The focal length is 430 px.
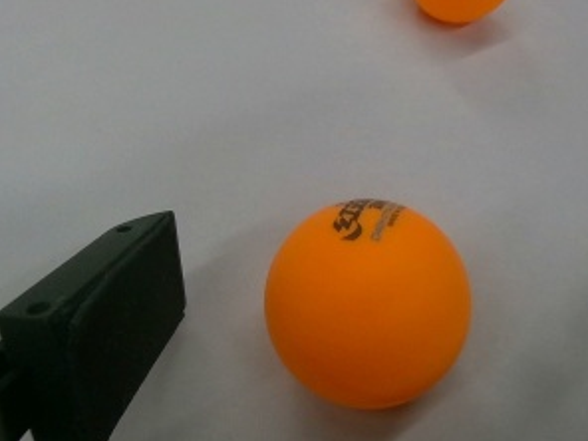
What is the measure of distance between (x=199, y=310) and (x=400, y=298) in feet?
0.175

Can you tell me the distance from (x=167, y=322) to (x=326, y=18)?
122mm

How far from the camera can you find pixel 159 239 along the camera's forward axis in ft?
0.273

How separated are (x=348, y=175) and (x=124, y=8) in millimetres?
100

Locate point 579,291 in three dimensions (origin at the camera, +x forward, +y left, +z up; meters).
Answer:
(0.108, -0.077, -0.019)

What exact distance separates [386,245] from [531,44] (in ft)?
0.446

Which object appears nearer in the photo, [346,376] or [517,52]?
[346,376]

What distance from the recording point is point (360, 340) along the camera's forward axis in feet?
0.226

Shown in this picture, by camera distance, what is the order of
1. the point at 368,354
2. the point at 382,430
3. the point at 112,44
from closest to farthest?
the point at 368,354, the point at 382,430, the point at 112,44

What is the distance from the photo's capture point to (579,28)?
16.4 centimetres

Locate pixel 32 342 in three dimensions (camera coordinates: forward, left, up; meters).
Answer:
(0.060, 0.034, -0.016)

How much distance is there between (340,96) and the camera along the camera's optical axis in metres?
0.139

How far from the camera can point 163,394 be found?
0.312 feet

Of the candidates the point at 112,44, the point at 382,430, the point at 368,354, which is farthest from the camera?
the point at 112,44

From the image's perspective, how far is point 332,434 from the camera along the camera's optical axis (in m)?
0.091

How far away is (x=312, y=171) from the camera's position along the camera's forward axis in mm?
124

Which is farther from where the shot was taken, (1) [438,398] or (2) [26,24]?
(2) [26,24]

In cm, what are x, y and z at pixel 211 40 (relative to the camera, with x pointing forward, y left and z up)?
(14.8, 2.7, 6.1)

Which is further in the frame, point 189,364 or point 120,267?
point 189,364

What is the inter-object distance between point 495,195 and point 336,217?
7.0 cm

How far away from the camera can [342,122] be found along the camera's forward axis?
13.4 cm

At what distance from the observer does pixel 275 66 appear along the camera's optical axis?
0.472ft
